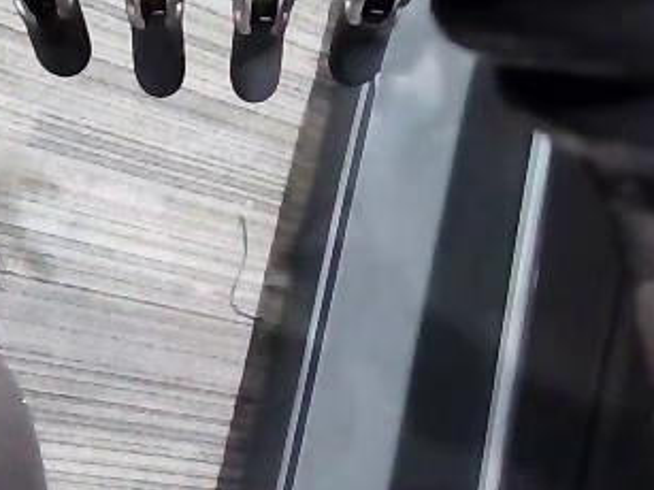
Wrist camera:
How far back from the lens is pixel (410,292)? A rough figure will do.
0.59 m

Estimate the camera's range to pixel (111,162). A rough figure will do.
0.57 m

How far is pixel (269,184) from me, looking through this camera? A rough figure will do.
0.65 m

